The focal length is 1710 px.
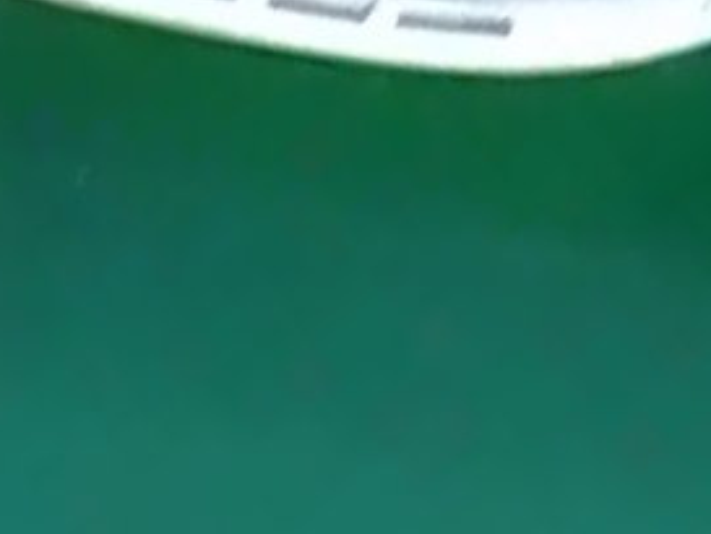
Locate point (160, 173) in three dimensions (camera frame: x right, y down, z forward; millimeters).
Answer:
(-47, -22, 410)

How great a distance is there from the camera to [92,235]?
0.412 metres

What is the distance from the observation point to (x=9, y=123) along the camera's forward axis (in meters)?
0.404

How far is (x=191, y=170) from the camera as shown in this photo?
1.346 ft

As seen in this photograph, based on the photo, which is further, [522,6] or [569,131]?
[569,131]

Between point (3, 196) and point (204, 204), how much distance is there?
4.8cm

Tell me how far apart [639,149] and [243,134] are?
0.306 feet

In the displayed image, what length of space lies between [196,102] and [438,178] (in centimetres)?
6.1

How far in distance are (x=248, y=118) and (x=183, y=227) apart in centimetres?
3.1

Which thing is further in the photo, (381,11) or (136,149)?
(136,149)

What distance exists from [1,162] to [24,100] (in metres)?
0.016

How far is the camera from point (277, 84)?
0.405m

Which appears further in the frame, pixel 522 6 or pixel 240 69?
pixel 240 69

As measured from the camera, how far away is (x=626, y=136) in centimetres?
40.1

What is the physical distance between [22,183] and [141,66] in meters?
0.040

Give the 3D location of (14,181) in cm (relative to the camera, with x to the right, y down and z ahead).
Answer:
(-8.1, -2.0, 40.5)

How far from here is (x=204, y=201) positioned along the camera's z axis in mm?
413

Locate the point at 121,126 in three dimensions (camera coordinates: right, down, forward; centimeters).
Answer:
(-5.6, -3.3, 40.6)

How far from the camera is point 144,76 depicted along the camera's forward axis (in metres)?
0.402

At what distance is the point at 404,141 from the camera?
1.343 feet

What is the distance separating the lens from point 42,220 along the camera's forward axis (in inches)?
16.09
